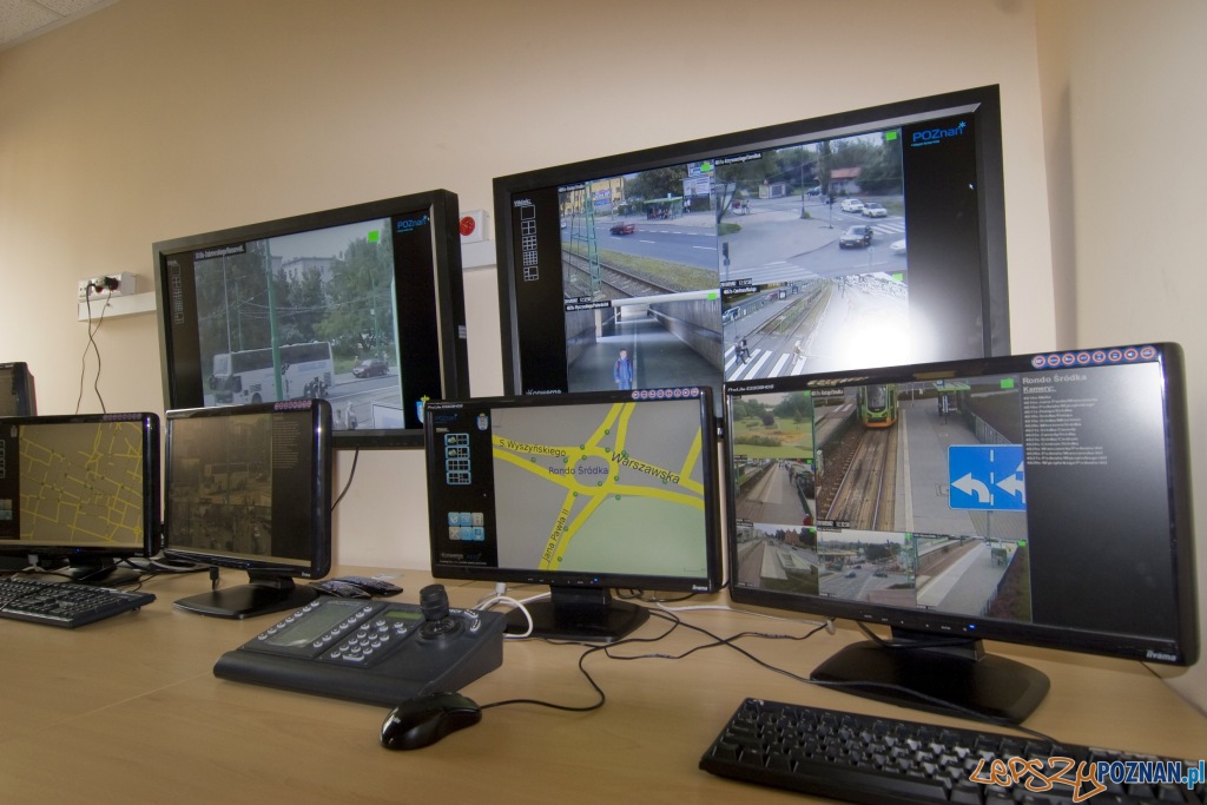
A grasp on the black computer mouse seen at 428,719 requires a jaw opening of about 5.1 cm.
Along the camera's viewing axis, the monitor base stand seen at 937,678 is 99.3 cm out.
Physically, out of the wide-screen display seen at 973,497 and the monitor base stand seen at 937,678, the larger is the wide-screen display.
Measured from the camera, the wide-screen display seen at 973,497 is 97.1 cm away.
